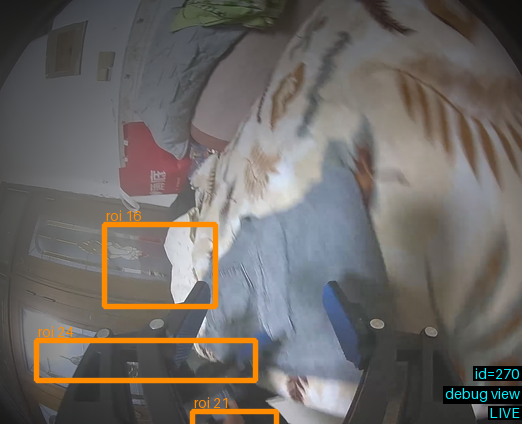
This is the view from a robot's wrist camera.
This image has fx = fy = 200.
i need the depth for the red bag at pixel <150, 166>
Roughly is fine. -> 28 in
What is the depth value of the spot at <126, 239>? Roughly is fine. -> 47 in
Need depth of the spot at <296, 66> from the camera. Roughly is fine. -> 12 in
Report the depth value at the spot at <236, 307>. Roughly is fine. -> 13 in
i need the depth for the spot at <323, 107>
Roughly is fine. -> 9 in
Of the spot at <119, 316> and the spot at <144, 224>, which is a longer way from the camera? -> the spot at <144, 224>
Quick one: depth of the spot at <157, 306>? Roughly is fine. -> 44 in
